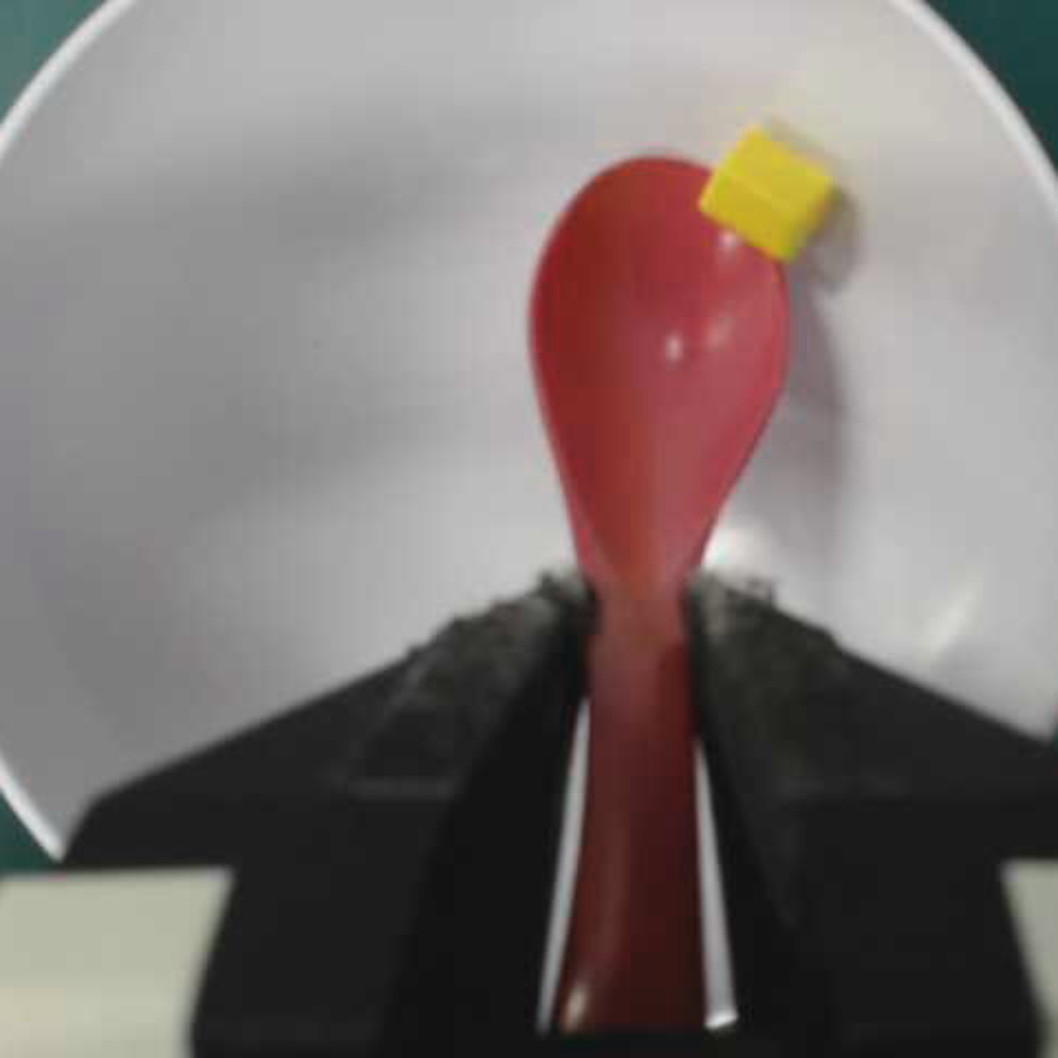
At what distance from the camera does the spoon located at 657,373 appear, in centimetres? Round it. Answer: About 18 centimetres.
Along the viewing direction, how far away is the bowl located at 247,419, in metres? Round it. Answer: About 0.22 metres.
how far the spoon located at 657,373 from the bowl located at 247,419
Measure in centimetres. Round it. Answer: About 7 centimetres.
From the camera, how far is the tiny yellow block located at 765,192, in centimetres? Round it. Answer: About 19 centimetres.
